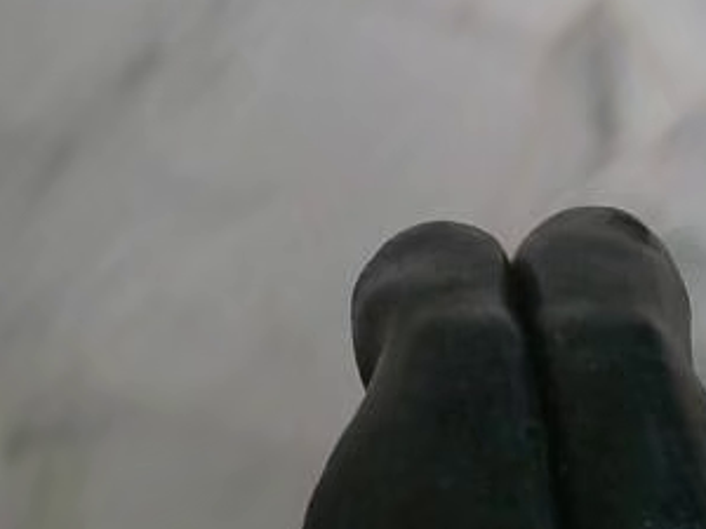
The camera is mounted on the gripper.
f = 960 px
Query: How far from the camera would you say the surface at (394,151) is, in centimeters? Return JSON.
Result: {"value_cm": 63.2}
Query: Which is further off, the surface at (471,243) or the surface at (314,212)? Return JSON.
Result: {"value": "surface at (314,212)"}
Query: Depth of the surface at (1,459) from the viewer, in centimeters? Return JSON.
Result: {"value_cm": 64.7}
Query: the depth at the surface at (260,217), in centimeters? Return JSON.
Result: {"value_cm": 63.5}
Query: How far does the camera sit from the surface at (518,431), in centimeters? Return JSON.
Result: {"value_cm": 6.1}
